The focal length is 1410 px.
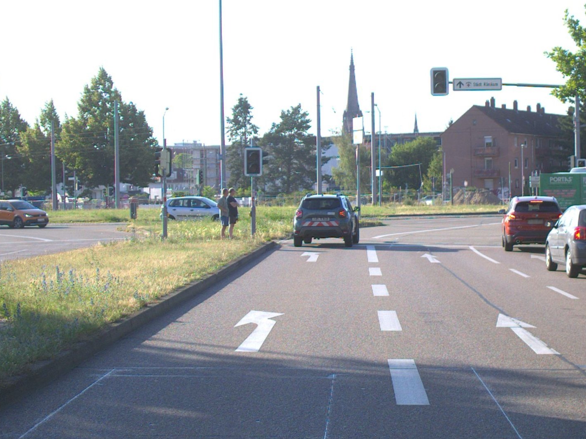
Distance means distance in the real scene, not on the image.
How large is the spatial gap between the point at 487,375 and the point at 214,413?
3.20 m

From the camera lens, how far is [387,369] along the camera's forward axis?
1292cm

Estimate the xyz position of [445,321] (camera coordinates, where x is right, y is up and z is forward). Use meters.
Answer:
(1.94, -1.28, 17.85)

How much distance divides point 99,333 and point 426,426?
17.3ft

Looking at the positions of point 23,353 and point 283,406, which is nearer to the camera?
point 283,406

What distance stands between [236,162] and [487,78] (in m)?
10.2

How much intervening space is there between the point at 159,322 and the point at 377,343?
3.32m

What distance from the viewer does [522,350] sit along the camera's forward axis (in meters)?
14.5

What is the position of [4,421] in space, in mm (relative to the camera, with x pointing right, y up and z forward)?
(-2001, -1392, 9831)

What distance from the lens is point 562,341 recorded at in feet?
51.4

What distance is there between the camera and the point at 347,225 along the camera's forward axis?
4236cm

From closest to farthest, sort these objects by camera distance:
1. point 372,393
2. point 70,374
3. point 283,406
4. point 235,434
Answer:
point 235,434, point 283,406, point 372,393, point 70,374

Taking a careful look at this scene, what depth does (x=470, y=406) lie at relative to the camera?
34.9 feet

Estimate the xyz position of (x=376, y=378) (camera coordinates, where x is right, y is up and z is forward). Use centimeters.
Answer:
(73, -138, 1226)

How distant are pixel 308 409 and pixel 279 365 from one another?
107 inches

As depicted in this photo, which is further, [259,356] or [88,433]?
[259,356]

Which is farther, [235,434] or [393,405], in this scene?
[393,405]

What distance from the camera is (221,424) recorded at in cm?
978

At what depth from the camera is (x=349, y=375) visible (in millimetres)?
12532

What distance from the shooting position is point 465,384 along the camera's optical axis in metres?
11.9

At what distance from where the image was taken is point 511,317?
18.5m

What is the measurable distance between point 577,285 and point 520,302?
455 centimetres

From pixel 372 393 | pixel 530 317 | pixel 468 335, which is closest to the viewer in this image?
pixel 372 393
